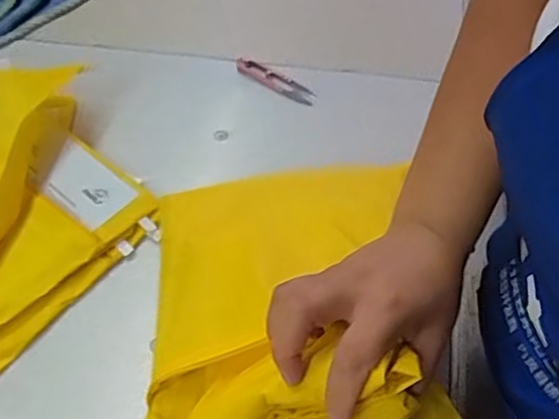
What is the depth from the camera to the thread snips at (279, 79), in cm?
72.0
